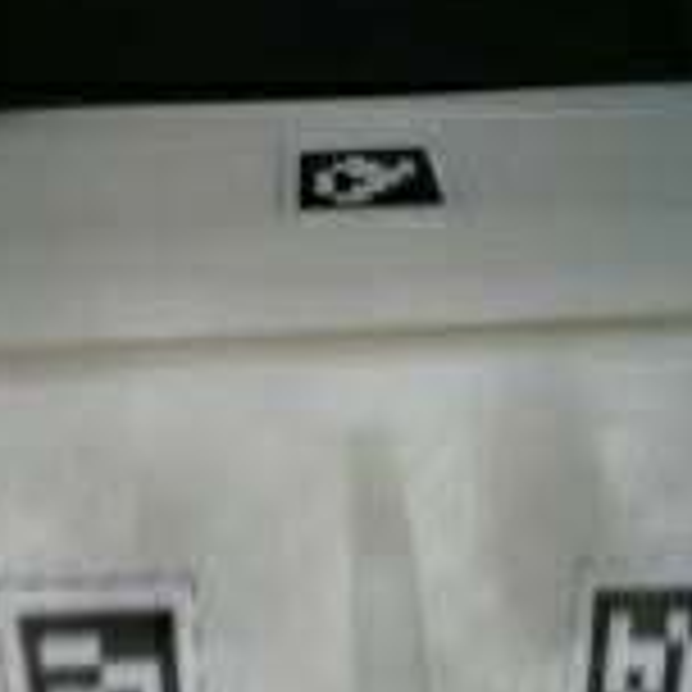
### So how far is the surface at (534, 685) from the cabinet at (375, 402)? Answer in centimeters.
3.1 centimetres.

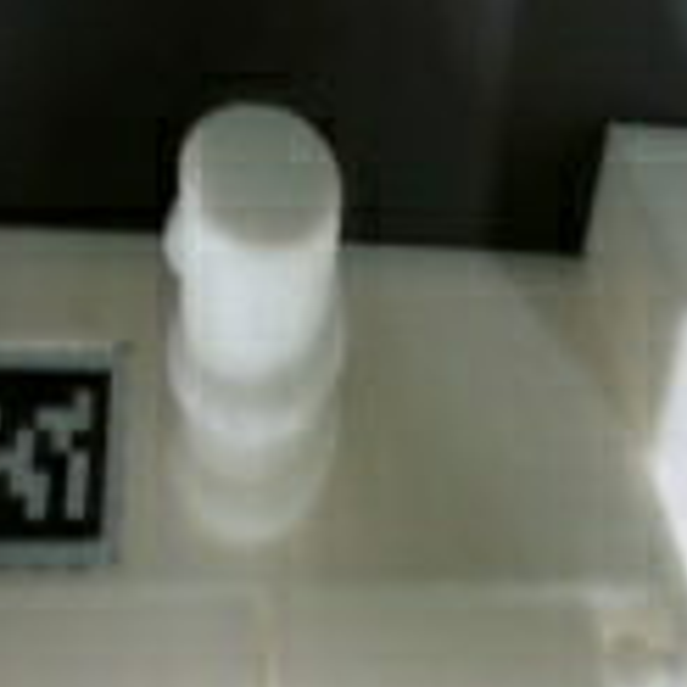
### So how far is the short round peg at (254, 265) from the square tag at (30, 438)? Answer in centimeters.
3.8 centimetres.

